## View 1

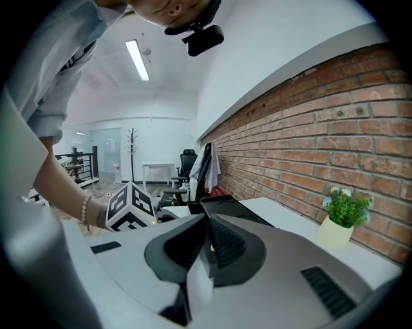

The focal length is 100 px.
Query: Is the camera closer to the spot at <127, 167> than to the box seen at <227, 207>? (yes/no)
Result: No
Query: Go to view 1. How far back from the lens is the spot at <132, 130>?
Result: Approx. 2.43 meters
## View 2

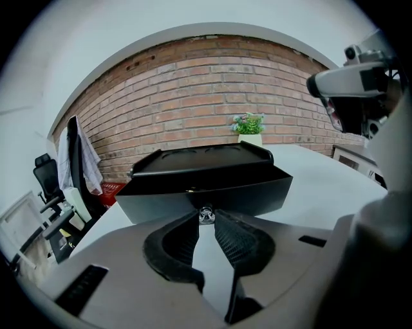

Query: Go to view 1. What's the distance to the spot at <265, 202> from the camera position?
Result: Approx. 0.51 meters
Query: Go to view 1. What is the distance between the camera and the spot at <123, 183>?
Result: Approx. 2.48 meters
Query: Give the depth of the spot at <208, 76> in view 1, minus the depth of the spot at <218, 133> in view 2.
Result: 1.02 meters
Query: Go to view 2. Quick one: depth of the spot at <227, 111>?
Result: Approx. 0.50 meters
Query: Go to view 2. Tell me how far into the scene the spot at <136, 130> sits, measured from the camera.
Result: Approx. 0.54 meters
